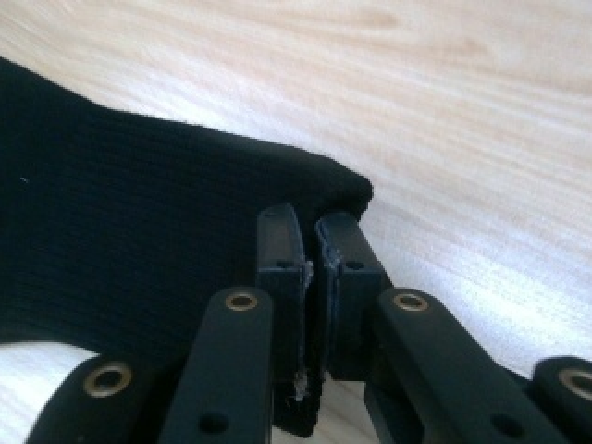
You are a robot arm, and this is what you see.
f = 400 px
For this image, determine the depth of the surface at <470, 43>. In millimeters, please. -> It's about 171 millimeters away.
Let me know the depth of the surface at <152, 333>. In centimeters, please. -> 9.9 centimeters or so.
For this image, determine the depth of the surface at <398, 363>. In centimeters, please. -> The surface at <398, 363> sits about 6.4 centimeters away.
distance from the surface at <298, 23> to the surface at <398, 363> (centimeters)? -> Approximately 16.0 centimeters.
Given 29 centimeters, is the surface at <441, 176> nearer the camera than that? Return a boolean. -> true
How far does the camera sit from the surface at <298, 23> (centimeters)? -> The surface at <298, 23> sits about 17.9 centimeters away.
